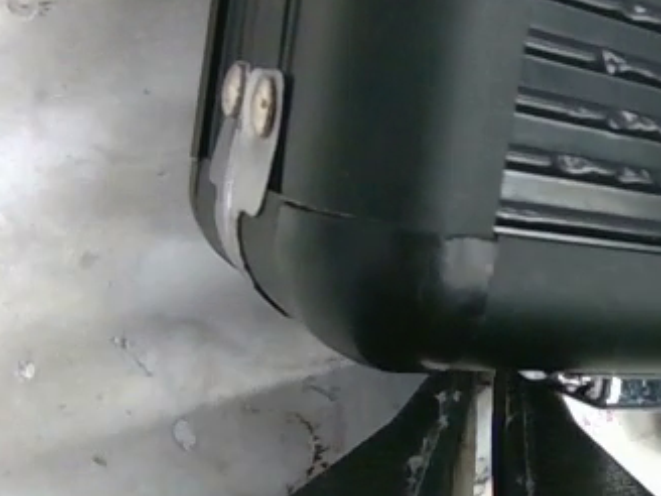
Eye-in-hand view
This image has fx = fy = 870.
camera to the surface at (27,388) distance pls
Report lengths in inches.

~5.1 inches

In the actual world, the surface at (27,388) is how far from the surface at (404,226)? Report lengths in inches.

~3.0 inches

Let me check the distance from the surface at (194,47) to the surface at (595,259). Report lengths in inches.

~2.8 inches

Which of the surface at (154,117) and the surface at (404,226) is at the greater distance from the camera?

the surface at (154,117)

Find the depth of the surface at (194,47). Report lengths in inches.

~5.1 inches

